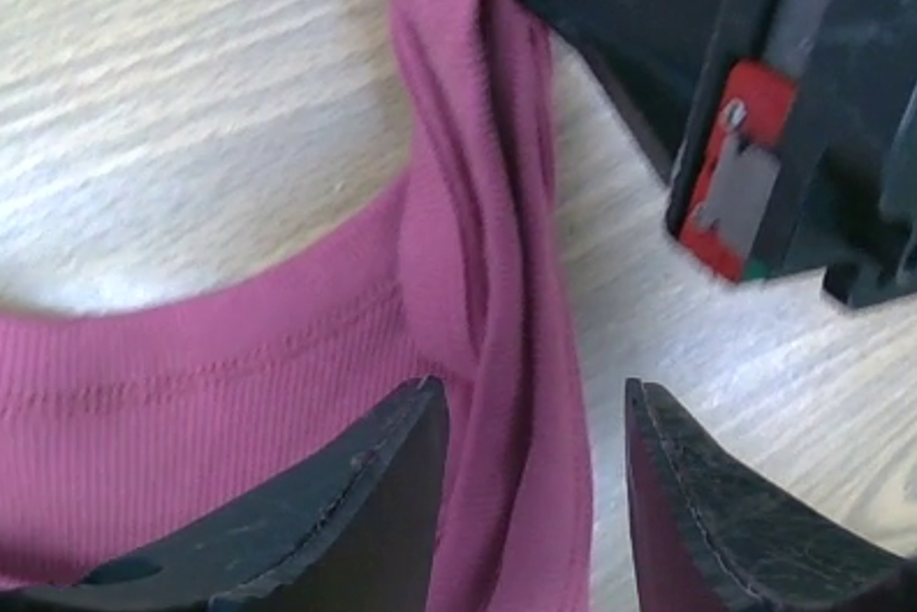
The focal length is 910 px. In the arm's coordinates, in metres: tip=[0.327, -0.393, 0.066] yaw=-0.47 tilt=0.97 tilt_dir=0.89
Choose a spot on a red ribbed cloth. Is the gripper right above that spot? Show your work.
Red ribbed cloth: at (3, 448)
Going straight down, the gripper lands at: (496, 391)
Error right in the picture ≈ -0.090 m
Error up in the picture ≈ -0.010 m
Picture right, in the arm's axes = (cos(yaw), sin(yaw)) = (cos(-0.47), sin(-0.47)) = (0.892, -0.453)
Picture up, in the arm's axes = (-sin(yaw), cos(yaw)) = (0.453, 0.892)
Move = error right × picture right + error up × picture up = -0.090 × (0.892, -0.453) + (-0.010) × (0.453, 0.892) = (-0.085, 0.032) m
New position = tip + move = (0.327, -0.393) + (-0.085, 0.032) = (0.242, -0.361) m
Length of the move = √((-0.085)² + 0.032²) = 0.091 m
Lined up (within 0.02 m)? 0.091 ≥ 0.02, so no
